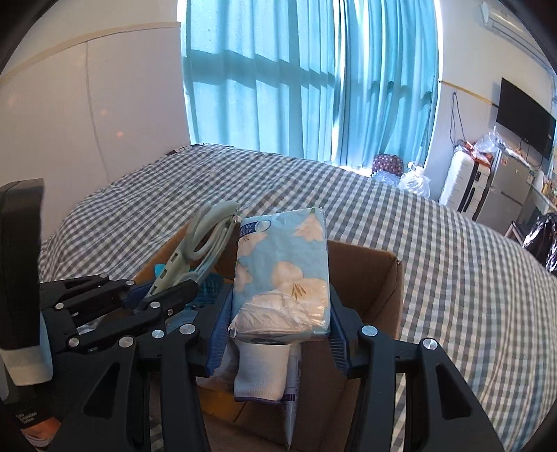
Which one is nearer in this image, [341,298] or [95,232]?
[341,298]

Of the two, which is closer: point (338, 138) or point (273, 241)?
point (273, 241)

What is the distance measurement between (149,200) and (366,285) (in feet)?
1.51

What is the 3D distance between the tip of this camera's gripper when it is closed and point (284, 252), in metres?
0.04

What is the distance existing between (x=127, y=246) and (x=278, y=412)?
369mm

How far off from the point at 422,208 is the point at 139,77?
0.81 m

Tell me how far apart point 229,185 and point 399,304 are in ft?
1.35

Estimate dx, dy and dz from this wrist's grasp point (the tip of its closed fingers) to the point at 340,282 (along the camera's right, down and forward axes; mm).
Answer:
(60, 12, 73)

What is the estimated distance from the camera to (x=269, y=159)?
549mm

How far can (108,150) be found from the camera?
0.44m

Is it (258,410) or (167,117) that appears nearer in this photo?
(258,410)

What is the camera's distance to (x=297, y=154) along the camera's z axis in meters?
1.40

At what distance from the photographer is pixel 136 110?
1.515ft

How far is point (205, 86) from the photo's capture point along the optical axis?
0.69 meters

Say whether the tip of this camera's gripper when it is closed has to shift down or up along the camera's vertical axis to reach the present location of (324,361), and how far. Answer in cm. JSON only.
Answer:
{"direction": "down", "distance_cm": 9.7}

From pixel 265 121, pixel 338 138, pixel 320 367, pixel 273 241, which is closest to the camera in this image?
pixel 273 241

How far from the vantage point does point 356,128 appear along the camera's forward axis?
180.3cm

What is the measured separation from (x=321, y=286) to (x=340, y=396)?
0.516ft

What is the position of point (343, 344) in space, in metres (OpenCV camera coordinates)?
(0.025, 0.042, 0.071)

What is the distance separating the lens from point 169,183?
1.562 ft

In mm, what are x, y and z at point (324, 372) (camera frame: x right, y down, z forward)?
(48, 143, 185)

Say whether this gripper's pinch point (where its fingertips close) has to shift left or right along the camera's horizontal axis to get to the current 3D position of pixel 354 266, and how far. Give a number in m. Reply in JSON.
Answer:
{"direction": "right", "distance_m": 0.068}

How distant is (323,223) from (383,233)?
0.24m

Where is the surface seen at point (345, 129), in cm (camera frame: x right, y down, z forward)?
(66.4, -102.4, 185.5)

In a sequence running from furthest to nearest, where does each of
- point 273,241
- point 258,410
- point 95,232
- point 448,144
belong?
point 448,144 → point 95,232 → point 258,410 → point 273,241

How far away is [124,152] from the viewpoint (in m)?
0.49

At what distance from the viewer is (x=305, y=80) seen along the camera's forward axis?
3.781 feet
